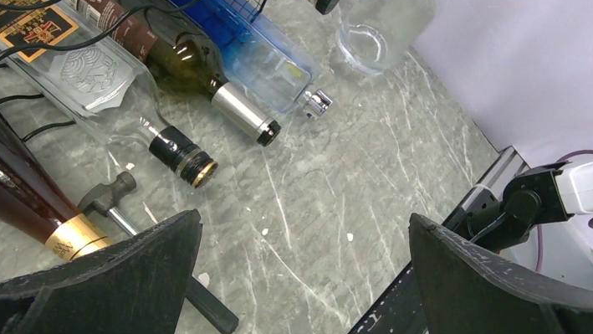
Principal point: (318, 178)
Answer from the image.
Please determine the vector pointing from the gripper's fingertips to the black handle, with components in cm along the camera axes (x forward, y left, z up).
(15.5, 8.6, -9.1)
